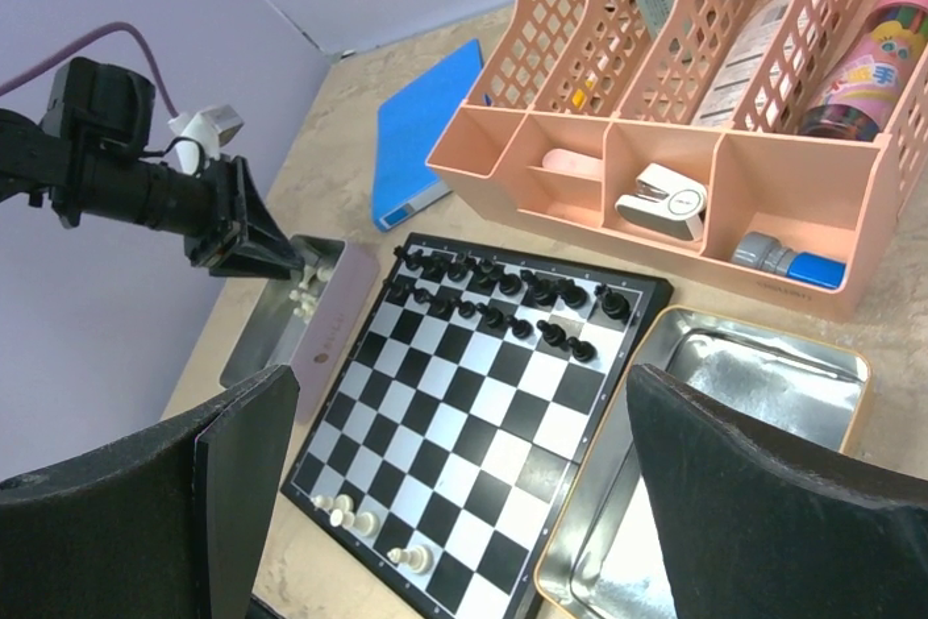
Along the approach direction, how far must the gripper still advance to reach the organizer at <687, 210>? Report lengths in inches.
The forward offset of the organizer at <687, 210> from the gripper's fingertips along the approach axis is 7.9 inches.
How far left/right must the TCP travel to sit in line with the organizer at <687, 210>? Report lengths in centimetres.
Compared with the fingertips, the organizer at <687, 210> sits off to the side by 14.3 centimetres right.
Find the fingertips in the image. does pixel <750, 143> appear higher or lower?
In the image, pixel <750, 143> appears higher than the fingertips.
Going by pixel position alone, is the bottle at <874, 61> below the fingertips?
No.
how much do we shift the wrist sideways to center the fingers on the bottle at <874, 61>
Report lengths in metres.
Lining my fingers up with the bottle at <874, 61> takes a sideways move of 0.246 metres right.
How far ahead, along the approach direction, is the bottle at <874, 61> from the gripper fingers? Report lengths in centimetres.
The remaining forward travel before the fingers are even with the bottle at <874, 61> is 24.9 centimetres.
